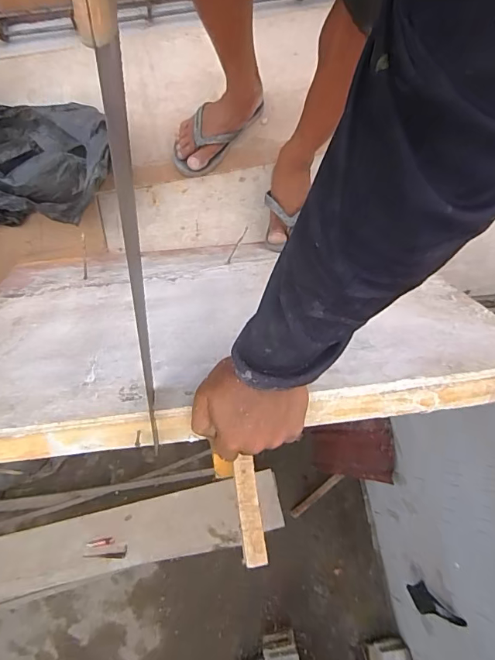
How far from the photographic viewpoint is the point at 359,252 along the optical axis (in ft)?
0.79

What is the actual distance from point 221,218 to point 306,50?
0.44 meters

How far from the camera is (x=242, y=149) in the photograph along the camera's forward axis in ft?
2.95

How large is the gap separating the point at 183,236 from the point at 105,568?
202.4 cm

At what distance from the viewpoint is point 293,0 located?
995 millimetres

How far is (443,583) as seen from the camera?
2.33 metres

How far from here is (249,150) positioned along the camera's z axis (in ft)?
2.96

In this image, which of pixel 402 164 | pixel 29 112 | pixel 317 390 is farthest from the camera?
pixel 29 112

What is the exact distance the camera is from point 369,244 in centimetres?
23.2

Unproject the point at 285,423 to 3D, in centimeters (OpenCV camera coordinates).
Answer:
(3.6, 9.0, 43.6)

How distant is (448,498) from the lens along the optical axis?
220.8 cm

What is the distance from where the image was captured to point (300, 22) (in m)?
0.95

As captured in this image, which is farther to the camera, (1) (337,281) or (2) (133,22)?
(2) (133,22)

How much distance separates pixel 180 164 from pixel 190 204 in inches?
3.41

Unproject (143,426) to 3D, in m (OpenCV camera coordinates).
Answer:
(-0.107, 0.098, 0.448)

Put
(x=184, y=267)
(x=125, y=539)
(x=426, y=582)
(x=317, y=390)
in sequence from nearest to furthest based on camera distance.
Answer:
1. (x=317, y=390)
2. (x=184, y=267)
3. (x=125, y=539)
4. (x=426, y=582)

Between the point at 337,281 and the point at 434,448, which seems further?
the point at 434,448

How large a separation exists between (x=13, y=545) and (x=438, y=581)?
2.21m

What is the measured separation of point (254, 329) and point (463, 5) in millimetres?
256

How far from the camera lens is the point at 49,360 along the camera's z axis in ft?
1.71

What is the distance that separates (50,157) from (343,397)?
636mm

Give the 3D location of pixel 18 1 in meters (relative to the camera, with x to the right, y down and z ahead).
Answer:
(-0.504, -0.723, 0.900)

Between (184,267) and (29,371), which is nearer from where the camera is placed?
(29,371)
